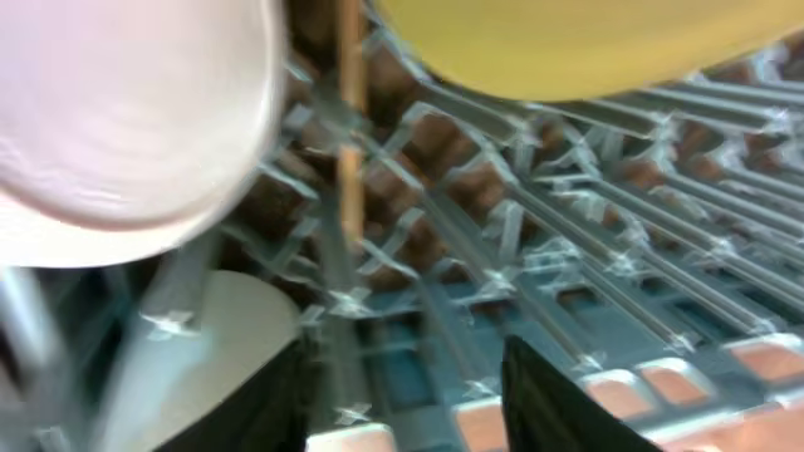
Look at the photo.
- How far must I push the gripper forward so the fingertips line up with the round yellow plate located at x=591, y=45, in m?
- 0.014 m.
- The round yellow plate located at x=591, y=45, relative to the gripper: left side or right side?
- Right.
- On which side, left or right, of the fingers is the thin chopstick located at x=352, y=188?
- Left.
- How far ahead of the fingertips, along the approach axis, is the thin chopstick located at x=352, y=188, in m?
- 0.097 m.
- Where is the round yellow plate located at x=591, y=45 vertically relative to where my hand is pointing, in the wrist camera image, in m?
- 0.070 m up.
